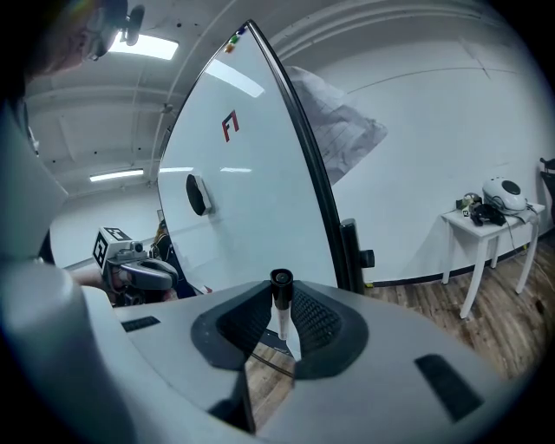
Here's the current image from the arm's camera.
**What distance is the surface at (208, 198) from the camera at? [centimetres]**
~34.4 cm

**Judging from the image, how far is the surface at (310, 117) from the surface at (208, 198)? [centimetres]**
~32.1 cm

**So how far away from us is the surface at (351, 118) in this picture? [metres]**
~0.148 m

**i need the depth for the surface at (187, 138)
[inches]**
~14.5 in

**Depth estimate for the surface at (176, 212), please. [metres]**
~0.591 m

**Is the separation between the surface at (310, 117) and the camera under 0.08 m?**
nope

